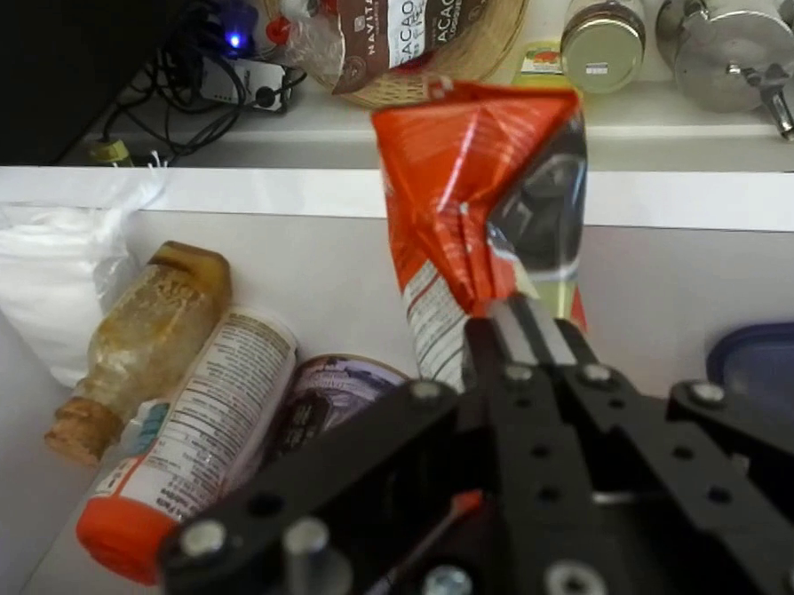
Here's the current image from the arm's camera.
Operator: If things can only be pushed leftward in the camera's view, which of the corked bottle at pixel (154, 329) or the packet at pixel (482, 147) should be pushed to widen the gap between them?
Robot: the corked bottle
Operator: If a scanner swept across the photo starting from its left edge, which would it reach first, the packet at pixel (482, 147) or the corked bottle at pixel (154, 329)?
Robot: the corked bottle
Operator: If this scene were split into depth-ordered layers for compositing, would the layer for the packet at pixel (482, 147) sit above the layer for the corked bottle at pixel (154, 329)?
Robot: yes
